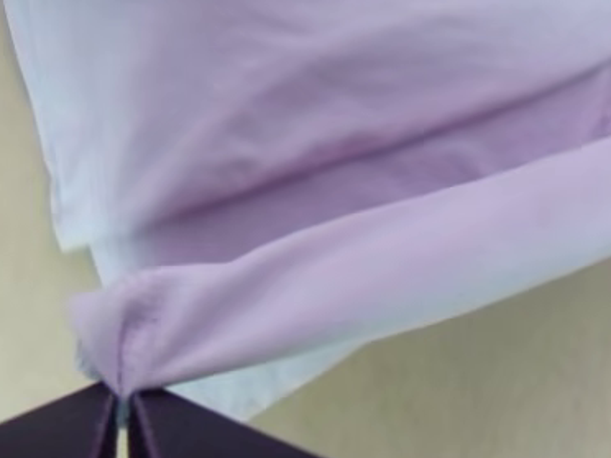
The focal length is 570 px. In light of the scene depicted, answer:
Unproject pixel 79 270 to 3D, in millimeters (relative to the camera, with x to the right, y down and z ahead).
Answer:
(-85, 16, 204)

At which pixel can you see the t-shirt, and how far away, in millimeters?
[358,40], 261 millimeters

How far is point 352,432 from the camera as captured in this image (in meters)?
0.256

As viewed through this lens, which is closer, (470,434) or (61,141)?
(61,141)

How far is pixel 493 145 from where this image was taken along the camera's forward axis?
30.2 cm

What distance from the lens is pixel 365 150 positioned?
261 millimetres

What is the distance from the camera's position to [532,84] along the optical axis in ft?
1.038

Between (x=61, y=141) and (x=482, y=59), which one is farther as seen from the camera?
(x=482, y=59)

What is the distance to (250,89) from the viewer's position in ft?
0.768

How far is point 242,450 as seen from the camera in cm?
6.5

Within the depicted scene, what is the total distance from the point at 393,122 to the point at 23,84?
0.167 metres

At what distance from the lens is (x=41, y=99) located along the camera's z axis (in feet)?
0.657

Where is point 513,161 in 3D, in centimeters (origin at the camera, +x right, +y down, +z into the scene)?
(12.1, -3.7, 30.9)

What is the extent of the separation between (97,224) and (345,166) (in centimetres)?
11.3

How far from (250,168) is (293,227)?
32 mm

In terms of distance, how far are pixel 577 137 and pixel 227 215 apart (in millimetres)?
246

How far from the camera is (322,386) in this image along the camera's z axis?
249mm

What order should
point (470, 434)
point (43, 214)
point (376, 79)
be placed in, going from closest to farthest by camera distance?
point (43, 214) → point (376, 79) → point (470, 434)
